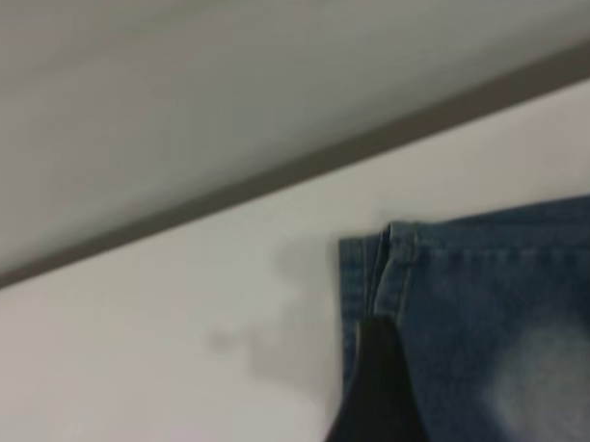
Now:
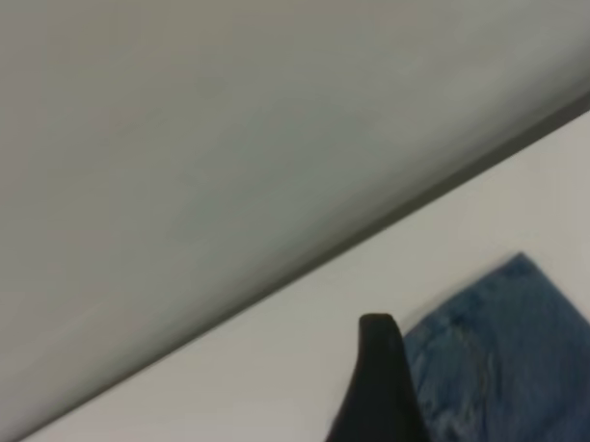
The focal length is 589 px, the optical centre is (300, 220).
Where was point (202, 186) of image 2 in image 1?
out of view
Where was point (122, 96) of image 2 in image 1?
out of view
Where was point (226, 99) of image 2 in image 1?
out of view
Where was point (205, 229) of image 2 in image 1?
out of view
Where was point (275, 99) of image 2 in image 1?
out of view
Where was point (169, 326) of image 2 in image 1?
[288, 132]
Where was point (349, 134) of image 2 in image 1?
out of view
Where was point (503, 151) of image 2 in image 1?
out of view
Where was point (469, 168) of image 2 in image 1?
out of view
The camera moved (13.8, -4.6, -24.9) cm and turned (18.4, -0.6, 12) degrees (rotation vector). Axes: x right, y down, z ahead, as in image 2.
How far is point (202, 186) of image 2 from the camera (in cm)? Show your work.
In image 1: out of view, so can't triangulate
Estimated depth ≈ 46.1 cm
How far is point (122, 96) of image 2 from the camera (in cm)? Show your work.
In image 1: out of view, so can't triangulate
Estimated depth ≈ 34.6 cm
